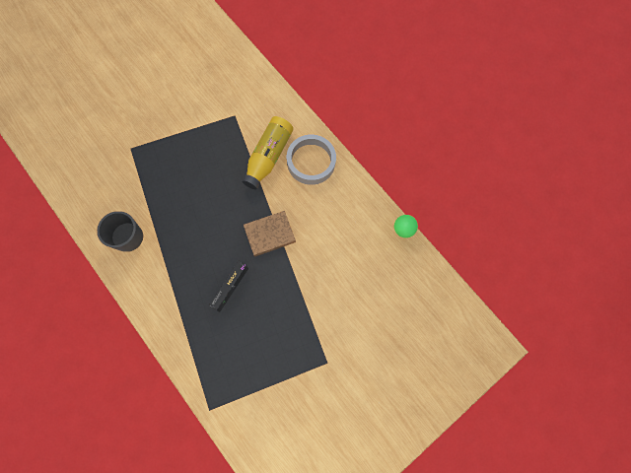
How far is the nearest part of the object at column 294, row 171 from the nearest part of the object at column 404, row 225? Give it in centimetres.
15.1
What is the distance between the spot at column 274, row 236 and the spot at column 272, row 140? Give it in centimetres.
17.9
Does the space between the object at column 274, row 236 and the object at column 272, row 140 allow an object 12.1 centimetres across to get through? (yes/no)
No.
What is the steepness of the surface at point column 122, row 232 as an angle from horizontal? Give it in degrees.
1
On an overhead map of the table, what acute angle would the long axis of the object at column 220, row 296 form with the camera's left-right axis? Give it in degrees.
59
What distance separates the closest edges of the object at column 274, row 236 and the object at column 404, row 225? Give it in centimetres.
18.1
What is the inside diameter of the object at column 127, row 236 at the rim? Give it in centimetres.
5.7
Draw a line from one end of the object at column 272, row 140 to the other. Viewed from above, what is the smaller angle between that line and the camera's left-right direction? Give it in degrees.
65
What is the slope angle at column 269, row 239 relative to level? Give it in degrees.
0
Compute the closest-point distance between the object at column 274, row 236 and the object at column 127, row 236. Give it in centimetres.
18.2
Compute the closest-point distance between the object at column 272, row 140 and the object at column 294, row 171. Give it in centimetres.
0.9
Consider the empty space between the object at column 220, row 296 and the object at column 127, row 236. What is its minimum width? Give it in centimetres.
17.1
